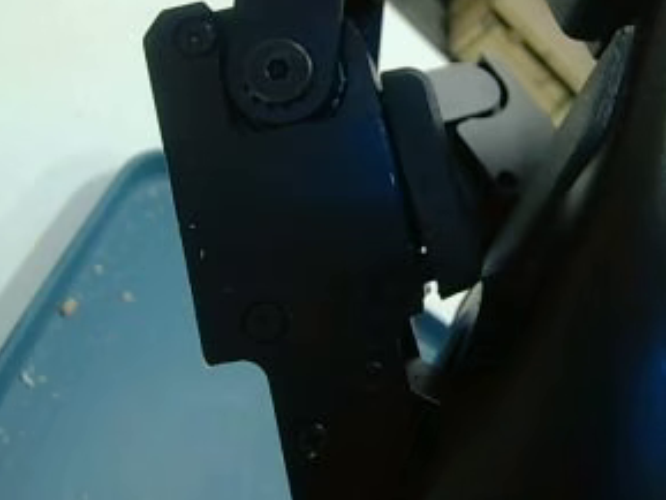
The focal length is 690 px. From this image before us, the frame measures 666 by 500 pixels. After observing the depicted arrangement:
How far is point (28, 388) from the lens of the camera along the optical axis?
205 mm

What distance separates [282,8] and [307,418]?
1.63 inches

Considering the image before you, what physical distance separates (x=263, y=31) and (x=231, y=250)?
2.2cm

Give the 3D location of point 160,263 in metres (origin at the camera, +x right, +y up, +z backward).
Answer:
(-0.057, -0.004, -0.252)

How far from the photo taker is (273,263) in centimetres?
7.3

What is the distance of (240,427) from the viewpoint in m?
0.239

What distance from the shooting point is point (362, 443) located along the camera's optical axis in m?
0.074

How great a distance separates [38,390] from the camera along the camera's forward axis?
0.206m

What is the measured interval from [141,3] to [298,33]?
294mm

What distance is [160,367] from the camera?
0.760 ft

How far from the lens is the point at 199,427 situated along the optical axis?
0.753 feet

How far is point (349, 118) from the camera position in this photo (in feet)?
0.230

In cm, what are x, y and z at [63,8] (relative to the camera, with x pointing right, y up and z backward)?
(-11.0, 10.0, -29.7)

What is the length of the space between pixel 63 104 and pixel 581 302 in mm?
253

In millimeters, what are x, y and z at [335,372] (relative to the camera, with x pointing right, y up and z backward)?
(0, -12, -73)

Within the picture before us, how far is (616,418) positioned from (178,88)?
0.051 metres

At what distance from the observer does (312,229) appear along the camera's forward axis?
0.072 metres

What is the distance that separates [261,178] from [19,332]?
159 millimetres
